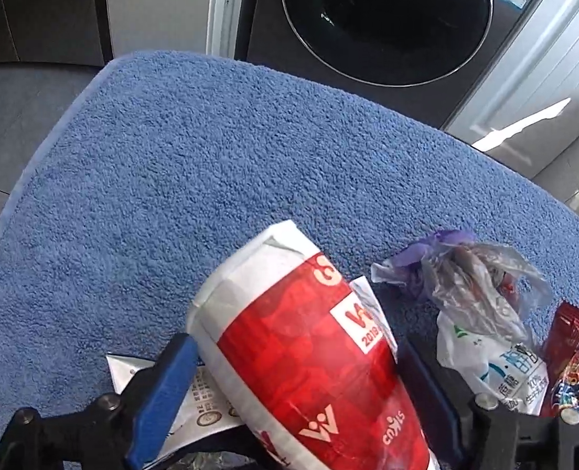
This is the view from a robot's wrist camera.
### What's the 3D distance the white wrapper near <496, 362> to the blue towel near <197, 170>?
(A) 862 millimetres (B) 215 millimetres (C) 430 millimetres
B

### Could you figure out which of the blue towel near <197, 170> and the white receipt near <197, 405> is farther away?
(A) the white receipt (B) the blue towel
B

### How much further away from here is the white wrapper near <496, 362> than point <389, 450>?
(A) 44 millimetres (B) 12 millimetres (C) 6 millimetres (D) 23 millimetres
A

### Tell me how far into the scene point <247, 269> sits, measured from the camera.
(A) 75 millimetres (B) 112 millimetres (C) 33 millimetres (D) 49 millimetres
B

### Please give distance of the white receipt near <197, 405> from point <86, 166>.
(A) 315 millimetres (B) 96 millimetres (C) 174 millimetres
C

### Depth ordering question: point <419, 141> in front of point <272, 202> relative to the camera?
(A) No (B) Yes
A

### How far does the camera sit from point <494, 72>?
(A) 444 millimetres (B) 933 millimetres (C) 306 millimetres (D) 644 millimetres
D

